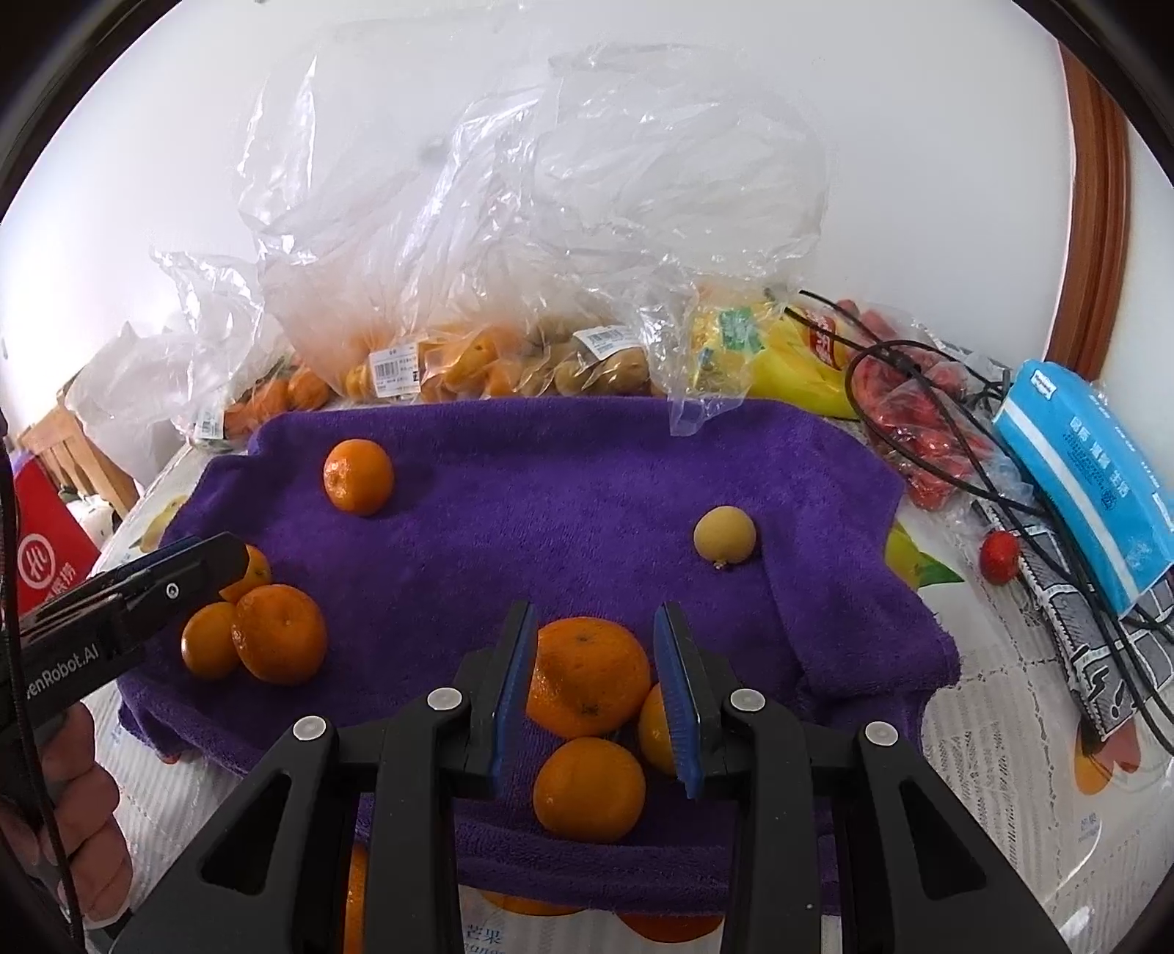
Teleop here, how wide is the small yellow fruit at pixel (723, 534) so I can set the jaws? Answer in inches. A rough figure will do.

approx. 1 in

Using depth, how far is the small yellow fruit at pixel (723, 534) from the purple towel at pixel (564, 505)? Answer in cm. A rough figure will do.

approx. 8 cm

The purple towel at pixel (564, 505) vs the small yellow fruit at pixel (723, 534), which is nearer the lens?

the small yellow fruit

